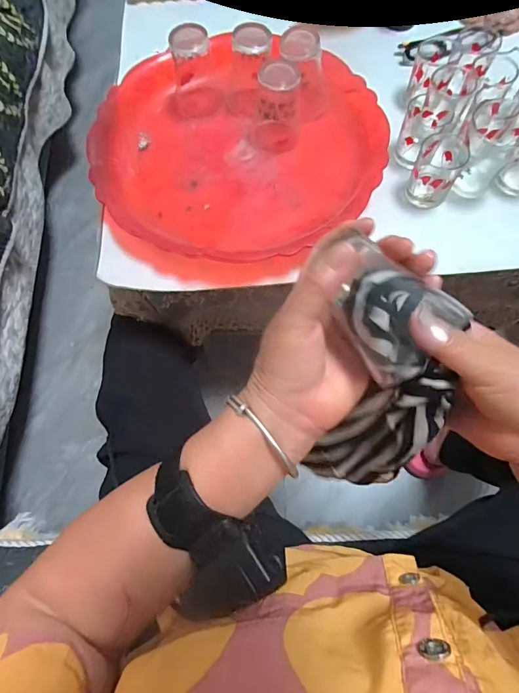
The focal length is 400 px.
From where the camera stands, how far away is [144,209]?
47.5cm

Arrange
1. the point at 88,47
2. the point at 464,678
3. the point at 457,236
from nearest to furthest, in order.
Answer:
the point at 464,678 → the point at 457,236 → the point at 88,47

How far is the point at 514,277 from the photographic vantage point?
1.942ft

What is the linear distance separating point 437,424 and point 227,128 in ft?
1.51

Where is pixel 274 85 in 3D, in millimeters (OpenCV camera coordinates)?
(17, -296, 458)

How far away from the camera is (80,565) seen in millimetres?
248

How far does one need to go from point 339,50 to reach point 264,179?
0.27 m

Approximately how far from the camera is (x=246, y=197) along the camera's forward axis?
0.49 metres

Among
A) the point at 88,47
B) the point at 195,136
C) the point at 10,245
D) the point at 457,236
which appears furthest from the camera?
the point at 88,47

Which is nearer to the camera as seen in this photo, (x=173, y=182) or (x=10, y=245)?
(x=173, y=182)

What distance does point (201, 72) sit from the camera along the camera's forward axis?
0.55 m

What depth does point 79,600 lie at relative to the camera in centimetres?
24.4

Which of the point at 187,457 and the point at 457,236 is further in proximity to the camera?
the point at 457,236

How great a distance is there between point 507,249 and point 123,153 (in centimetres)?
47.0

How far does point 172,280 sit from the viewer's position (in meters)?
0.46

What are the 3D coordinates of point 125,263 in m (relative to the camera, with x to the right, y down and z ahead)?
(-0.153, -0.095, 0.461)

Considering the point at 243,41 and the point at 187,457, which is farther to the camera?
the point at 243,41

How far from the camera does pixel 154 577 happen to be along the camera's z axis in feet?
0.84

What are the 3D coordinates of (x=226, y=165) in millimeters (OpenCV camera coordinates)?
(-42, -228, 510)

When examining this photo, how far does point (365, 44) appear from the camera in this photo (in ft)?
1.94

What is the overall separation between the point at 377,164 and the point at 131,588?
46.5 cm

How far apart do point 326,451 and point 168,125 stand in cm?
46.9

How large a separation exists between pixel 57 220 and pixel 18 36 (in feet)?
1.36
